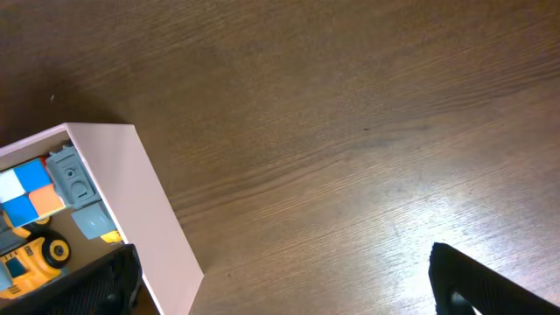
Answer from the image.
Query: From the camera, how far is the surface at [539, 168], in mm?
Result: around 331 mm
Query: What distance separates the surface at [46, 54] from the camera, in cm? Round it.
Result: around 29 cm
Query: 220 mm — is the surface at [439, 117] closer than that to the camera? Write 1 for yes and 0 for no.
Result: 0
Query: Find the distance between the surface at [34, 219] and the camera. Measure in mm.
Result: around 255 mm
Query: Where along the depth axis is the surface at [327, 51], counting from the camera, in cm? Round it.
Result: around 30 cm
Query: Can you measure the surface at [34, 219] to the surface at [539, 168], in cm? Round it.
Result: around 54 cm
